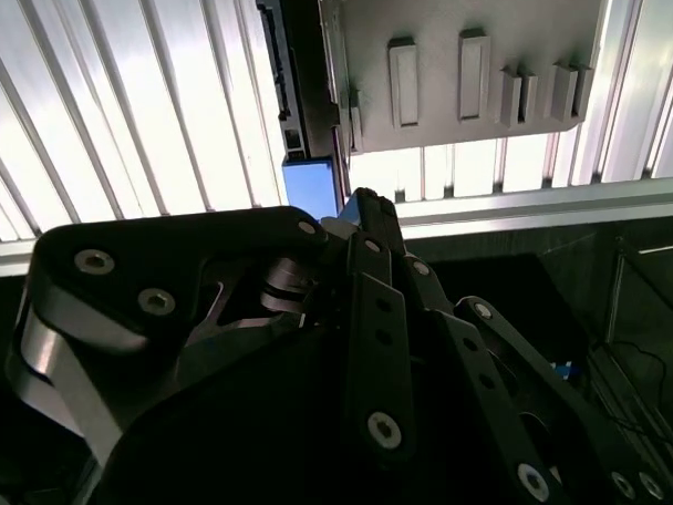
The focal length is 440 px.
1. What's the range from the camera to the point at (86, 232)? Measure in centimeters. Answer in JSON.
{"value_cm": 8.1}
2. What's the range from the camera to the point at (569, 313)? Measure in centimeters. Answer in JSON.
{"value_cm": 114.7}
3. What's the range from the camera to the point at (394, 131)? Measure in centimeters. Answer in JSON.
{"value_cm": 31.9}
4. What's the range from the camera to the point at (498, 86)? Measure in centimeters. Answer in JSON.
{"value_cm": 29.9}
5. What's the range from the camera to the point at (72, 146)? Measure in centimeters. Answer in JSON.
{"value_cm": 34.1}
